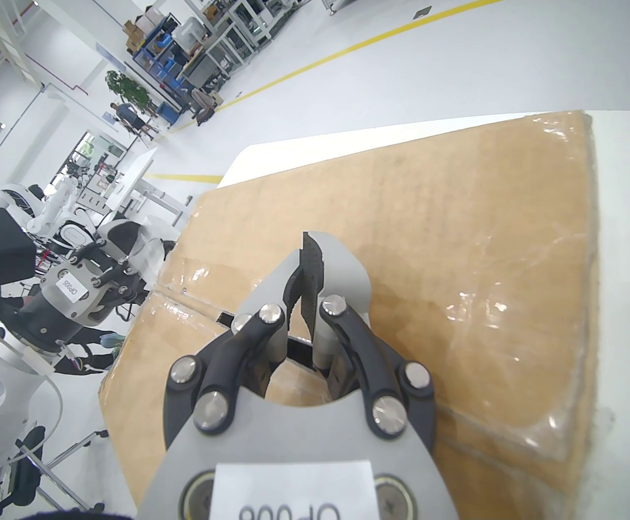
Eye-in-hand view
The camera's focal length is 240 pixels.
Estimate the depth separation of point (190,155) relative to point (139,403). Answer: around 3.068 m
What's the 3D distance point (279,85) to point (190,155)? Answer: around 1.616 m
Work out how far point (139,403) is from point (104,293). Answer: around 0.146 m
Find the depth of point (98,307). Answer: around 0.252 m
Which is nearer to the camera, would you say: point (279,85) or point (221,250)? Answer: point (221,250)
